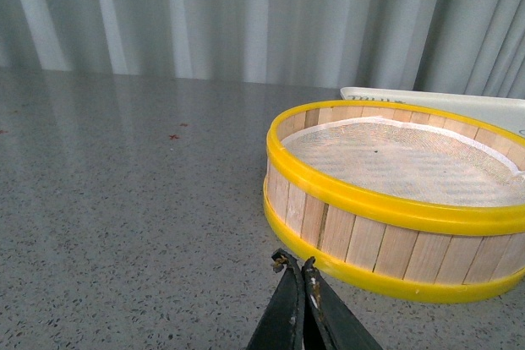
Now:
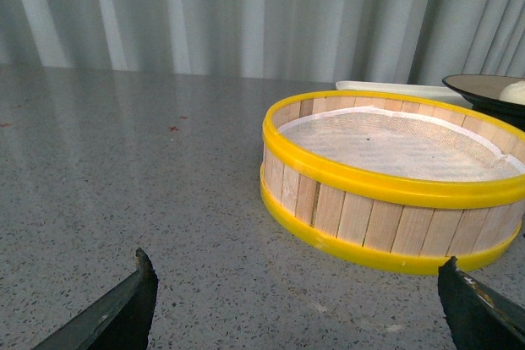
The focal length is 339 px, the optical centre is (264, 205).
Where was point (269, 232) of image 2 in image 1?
[272, 253]
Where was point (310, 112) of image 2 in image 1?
[316, 123]
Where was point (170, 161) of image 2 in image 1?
[169, 172]
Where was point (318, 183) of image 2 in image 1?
[326, 204]
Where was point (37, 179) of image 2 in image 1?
[30, 192]
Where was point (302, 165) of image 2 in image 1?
[308, 184]
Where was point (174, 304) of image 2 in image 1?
[171, 337]
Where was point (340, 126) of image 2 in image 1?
[346, 137]
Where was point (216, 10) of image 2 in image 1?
[219, 14]
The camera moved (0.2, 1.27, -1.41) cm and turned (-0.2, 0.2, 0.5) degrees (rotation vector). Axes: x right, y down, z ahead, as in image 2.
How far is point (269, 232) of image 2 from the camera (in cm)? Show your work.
Same point in image 1: (272, 253)
Lens distortion: small
Corrected for the turn = (272, 253) rotated by (0.2, -0.2, -0.5) degrees = (271, 252)
Disparity in y = 252 − 232 = 20 px
Pixels from centre = 252 − 205 = 47 px
Depth = (focal length × move down − pixels from centre × move ahead) / disparity = (339 × 1.27 − 47 × (-1.41)) / 20 = (430.53 − (-66.27)) / 20 = 496.8 / 20 = 24.8 cm
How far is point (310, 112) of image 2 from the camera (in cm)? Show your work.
Same point in image 1: (316, 123)
Lens distortion: small
Corrected for the turn = (316, 123) rotated by (0.2, -0.2, -0.5) degrees = (314, 121)
Disparity in y = 121 − 112 = 9 px, too small to triangulate
Depth by eye ≈ 36.1 cm
